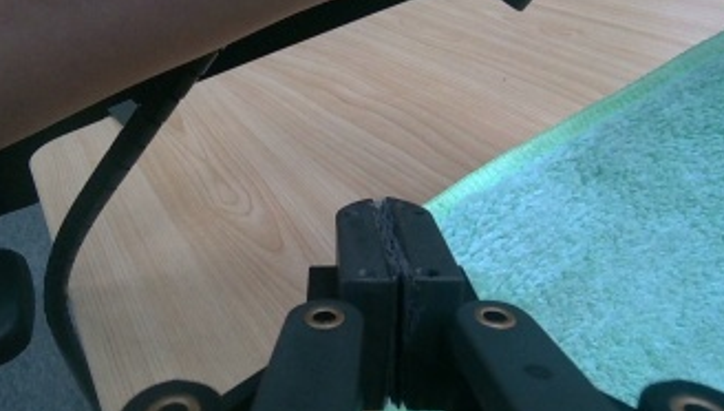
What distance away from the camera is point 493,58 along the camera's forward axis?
37.7cm

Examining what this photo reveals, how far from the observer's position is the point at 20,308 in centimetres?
26.0

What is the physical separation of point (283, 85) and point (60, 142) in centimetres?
17.5

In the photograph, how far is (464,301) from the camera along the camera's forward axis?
0.261 ft

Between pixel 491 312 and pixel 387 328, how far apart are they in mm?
17

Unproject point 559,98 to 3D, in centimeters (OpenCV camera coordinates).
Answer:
(13.0, -7.1, 32.3)

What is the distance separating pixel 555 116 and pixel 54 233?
313 mm

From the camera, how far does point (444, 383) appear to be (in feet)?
0.264

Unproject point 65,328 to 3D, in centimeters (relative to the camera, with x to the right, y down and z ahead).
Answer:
(-14.1, 5.8, 21.9)

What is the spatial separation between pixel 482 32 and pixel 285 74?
6.77 inches

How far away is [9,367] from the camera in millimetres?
961

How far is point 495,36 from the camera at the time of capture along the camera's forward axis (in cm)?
40.7

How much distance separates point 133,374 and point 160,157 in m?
0.167

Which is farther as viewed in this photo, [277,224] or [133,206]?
[133,206]

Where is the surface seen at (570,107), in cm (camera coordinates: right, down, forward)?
(13.3, -6.3, 31.5)

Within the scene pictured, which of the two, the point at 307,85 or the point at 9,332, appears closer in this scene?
the point at 9,332

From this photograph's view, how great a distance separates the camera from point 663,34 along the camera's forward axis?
1.241 ft

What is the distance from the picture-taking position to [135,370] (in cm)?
19.7

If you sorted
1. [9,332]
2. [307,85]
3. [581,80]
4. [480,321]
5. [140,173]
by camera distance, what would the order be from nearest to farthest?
[480,321], [9,332], [140,173], [581,80], [307,85]

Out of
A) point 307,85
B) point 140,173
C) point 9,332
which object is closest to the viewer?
point 9,332

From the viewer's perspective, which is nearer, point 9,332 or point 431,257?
point 431,257

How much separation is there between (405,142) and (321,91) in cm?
9.8

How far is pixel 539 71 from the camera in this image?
0.353 metres
